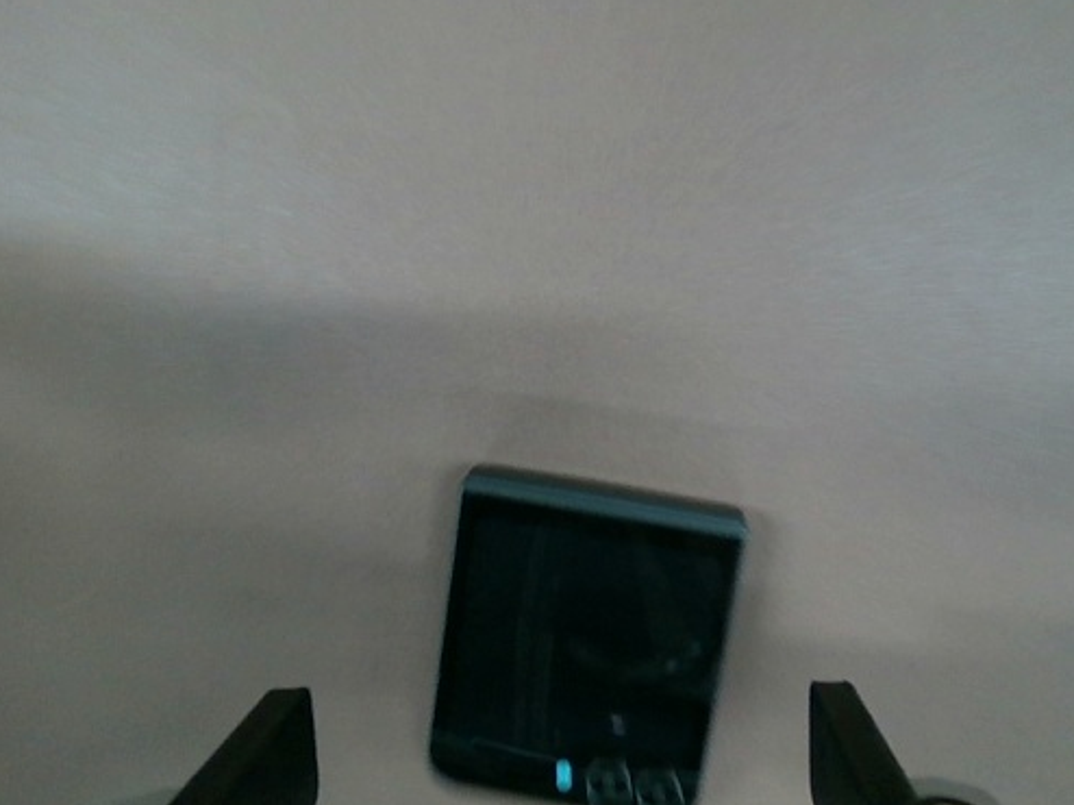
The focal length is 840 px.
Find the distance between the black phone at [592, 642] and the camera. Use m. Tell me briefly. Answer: In camera coordinates, the black phone at [592, 642] has a depth of 0.205 meters.
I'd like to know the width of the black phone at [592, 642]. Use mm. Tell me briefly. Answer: To fit around the black phone at [592, 642], the fingers should spread 68 millimeters.
